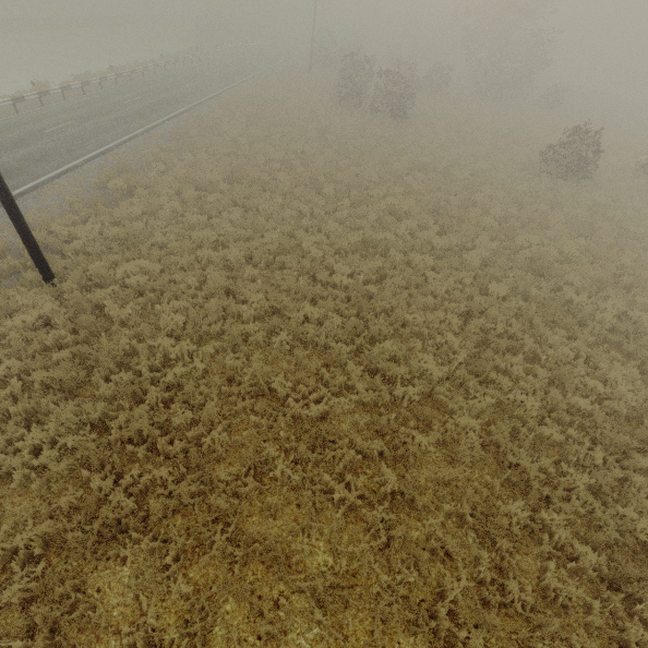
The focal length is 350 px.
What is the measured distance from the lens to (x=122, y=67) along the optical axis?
31.4m

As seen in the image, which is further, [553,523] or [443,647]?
[553,523]

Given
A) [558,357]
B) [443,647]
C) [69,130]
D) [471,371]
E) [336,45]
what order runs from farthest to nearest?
[336,45]
[69,130]
[558,357]
[471,371]
[443,647]

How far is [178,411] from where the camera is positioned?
7293mm

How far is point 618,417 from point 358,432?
625 cm

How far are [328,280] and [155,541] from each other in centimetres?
788

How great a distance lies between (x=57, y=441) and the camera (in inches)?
261

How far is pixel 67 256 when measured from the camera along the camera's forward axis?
9959 mm

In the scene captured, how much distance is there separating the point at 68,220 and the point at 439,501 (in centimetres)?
1380

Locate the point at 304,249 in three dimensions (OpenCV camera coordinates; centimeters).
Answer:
(-67, -256, 1212)

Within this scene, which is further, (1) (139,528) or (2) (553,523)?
(2) (553,523)

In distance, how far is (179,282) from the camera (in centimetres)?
1030

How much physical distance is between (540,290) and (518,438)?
6.30 metres

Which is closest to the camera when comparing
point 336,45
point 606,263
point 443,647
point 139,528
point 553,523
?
point 443,647

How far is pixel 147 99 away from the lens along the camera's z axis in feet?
80.8

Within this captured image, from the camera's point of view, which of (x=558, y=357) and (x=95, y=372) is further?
(x=558, y=357)

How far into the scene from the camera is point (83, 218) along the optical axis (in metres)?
12.6

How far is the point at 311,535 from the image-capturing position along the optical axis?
5.76 m

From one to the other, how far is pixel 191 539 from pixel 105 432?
2.94 meters

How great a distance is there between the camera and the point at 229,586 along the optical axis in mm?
5001

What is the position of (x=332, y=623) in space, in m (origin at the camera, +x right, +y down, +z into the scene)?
(0.12, 4.42, 5.02)

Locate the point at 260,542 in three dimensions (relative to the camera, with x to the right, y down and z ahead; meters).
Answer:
(-1.07, 3.66, 5.70)
